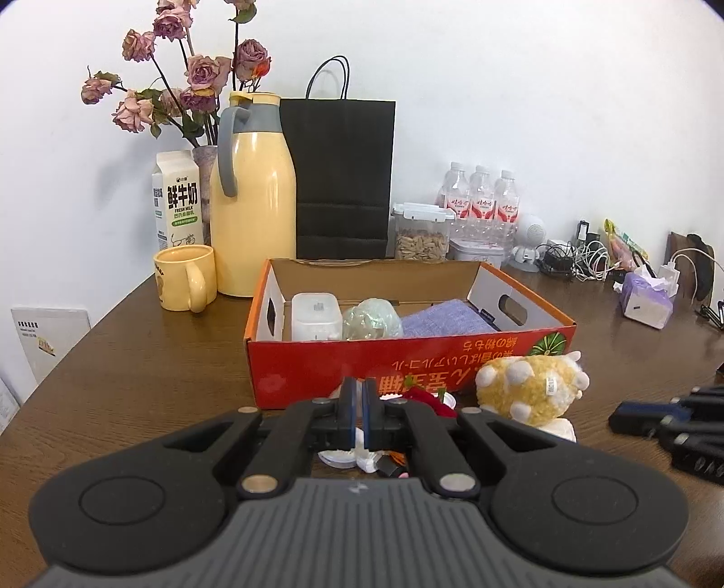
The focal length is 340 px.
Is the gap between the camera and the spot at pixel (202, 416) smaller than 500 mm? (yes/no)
yes
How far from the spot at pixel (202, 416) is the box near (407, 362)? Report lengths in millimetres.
187
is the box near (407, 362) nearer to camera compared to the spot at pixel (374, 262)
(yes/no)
yes
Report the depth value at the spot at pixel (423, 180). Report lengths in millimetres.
708
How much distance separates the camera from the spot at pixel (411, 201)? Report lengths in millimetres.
726
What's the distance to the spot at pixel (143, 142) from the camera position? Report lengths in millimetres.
597
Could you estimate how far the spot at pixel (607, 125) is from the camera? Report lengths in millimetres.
664
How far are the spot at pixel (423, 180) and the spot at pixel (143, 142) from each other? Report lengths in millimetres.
658
